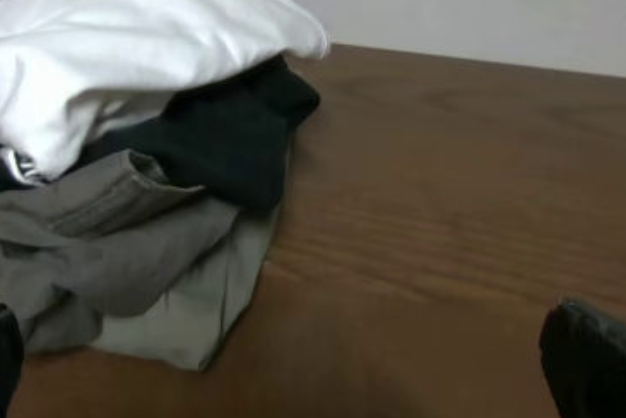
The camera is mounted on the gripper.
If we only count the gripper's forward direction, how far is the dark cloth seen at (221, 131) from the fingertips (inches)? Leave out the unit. 7.6
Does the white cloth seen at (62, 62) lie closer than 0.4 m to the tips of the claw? Yes
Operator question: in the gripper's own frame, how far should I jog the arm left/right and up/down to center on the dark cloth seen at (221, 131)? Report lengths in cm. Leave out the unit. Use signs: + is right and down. -3.2, 5.6
